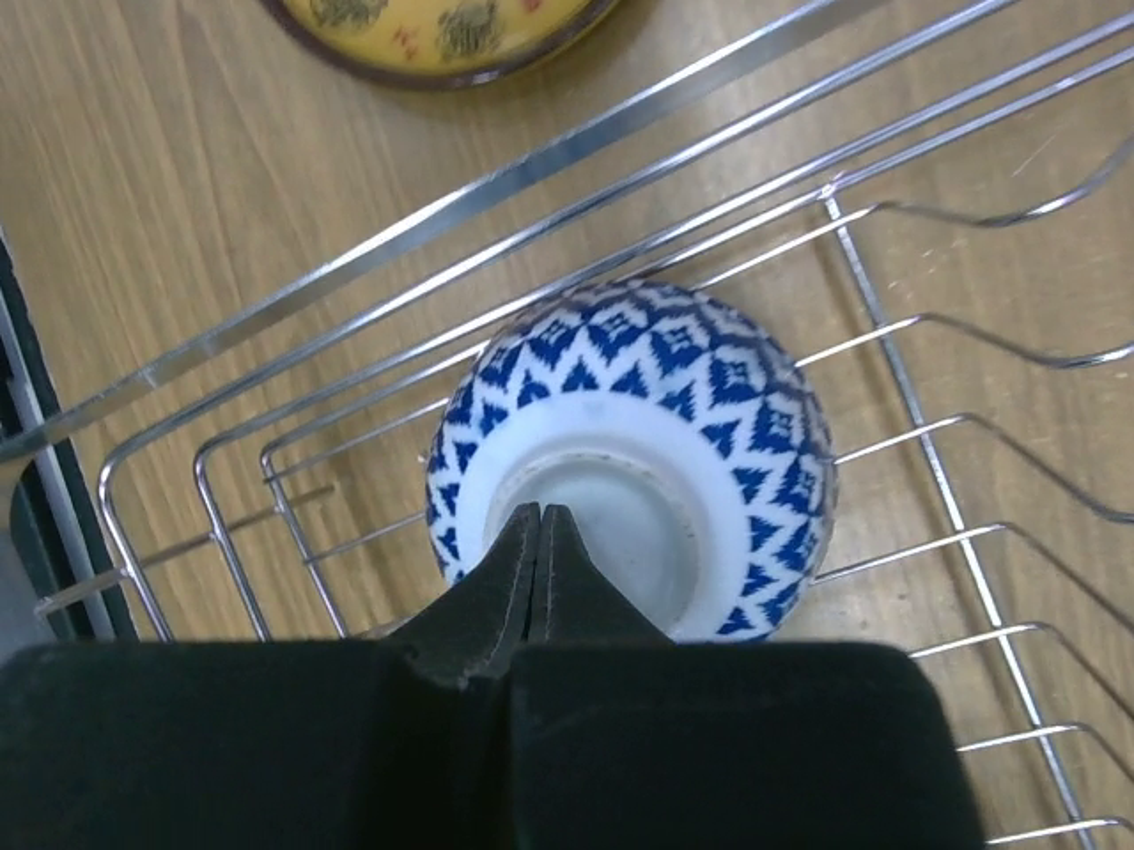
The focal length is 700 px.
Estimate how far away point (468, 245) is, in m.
0.233
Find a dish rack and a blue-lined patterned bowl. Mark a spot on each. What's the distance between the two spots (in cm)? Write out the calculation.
Dish rack: at (808, 199), depth ≈ 20.7 cm
Blue-lined patterned bowl: at (635, 406), depth ≈ 15.3 cm
Gap in the image plane ≈ 8.5 cm
Depth gap = 20.7 - 15.3 = 5.4 cm
Straight-line distance = sqrt(gap in the image plane^2 + depth gap^2) = sqrt(8.5^2 + 5.4^2) = 10.1 cm
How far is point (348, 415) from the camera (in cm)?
25.1
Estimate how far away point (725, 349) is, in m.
0.162
